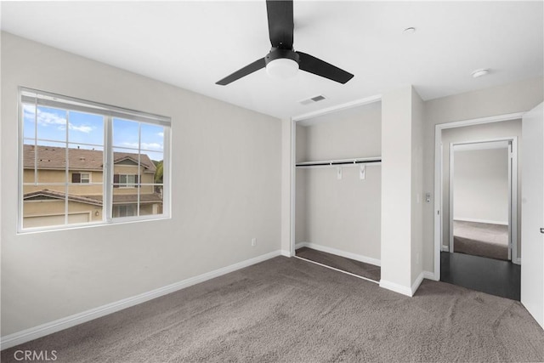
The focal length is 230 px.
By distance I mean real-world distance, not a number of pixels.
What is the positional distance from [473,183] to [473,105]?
3.27 metres

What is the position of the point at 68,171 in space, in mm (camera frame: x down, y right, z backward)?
(-99, -1985, -2258)

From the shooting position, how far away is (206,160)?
10.6 feet

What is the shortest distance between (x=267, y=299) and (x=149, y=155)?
87.5 inches

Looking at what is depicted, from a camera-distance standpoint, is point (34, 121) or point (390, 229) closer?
point (34, 121)

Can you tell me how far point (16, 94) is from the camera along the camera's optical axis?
1.93 metres

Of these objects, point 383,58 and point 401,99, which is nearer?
point 383,58

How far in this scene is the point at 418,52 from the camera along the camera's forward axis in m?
2.12

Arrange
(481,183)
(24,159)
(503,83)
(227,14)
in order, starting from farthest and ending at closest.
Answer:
(481,183)
(503,83)
(24,159)
(227,14)

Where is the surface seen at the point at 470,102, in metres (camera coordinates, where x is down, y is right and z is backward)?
(-1.03, 2.58, -3.01)

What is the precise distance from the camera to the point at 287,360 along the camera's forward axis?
178 cm

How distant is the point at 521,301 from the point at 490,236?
10.2ft

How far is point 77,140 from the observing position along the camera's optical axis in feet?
7.55

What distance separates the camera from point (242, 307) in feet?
8.30

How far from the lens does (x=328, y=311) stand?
2.44 metres

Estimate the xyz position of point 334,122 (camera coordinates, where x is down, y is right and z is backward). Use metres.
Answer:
(-1.13, 1.20, -4.46)

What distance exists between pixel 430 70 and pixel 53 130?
3819 millimetres

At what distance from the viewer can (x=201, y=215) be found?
3186mm

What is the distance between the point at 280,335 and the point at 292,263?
1805 mm

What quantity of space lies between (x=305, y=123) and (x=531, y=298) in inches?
152

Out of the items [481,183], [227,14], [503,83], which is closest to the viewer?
[227,14]

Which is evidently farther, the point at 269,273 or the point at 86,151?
the point at 269,273

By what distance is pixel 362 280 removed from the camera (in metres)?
3.22
